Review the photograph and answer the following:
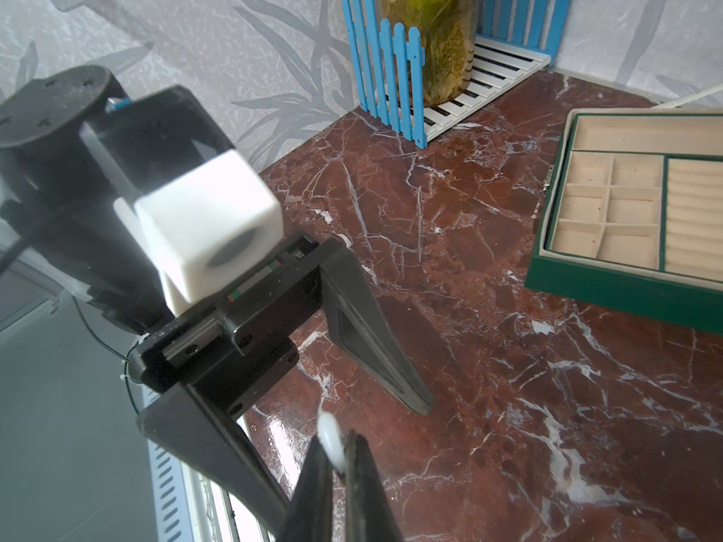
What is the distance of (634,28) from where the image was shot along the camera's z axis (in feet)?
1.61

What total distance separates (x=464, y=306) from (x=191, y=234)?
0.35 m

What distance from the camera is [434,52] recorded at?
531mm

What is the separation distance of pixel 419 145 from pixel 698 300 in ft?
1.31

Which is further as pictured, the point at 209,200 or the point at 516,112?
the point at 516,112

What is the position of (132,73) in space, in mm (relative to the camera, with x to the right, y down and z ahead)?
(-396, -319, 495)

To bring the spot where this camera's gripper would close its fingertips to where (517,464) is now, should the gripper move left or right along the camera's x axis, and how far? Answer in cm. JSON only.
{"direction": "right", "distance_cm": 14.8}

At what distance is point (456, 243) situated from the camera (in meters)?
0.43

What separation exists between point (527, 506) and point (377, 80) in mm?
591

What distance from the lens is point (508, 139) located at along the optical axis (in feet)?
1.67

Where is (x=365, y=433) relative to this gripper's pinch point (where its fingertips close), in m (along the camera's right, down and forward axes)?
(0.011, 0.112, 0.235)

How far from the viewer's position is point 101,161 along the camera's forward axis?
0.07 meters

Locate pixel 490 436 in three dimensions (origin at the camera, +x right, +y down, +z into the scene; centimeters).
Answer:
(12.3, 14.8, 30.5)

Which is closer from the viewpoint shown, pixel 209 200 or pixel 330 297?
pixel 209 200

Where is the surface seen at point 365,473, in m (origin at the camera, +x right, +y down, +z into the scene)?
(0.001, 0.047, 0.075)

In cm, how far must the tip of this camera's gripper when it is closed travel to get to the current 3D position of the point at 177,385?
6.9

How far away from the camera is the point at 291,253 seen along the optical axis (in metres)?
0.16

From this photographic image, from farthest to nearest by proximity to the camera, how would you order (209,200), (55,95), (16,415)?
1. (16,415)
2. (55,95)
3. (209,200)

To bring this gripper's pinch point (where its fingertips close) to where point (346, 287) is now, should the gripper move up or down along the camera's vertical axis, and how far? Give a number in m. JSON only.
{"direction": "up", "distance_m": 0.044}

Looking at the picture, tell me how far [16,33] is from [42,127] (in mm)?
542

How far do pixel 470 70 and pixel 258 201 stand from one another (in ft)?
2.07

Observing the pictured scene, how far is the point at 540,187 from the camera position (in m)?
0.45

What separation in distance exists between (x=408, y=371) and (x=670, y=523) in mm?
278

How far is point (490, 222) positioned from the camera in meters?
0.43

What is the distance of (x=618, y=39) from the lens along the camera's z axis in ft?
1.68

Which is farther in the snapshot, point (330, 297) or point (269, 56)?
point (269, 56)

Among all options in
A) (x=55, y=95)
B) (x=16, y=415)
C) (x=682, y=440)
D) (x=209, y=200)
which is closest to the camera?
(x=209, y=200)
